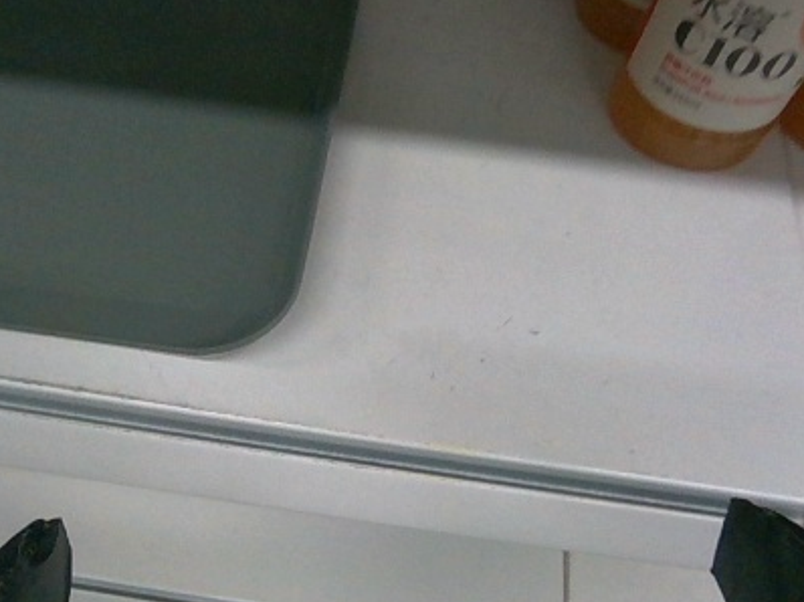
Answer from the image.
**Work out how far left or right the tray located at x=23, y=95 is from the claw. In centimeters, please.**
left: 12.7

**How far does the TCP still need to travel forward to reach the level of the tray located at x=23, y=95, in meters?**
0.247

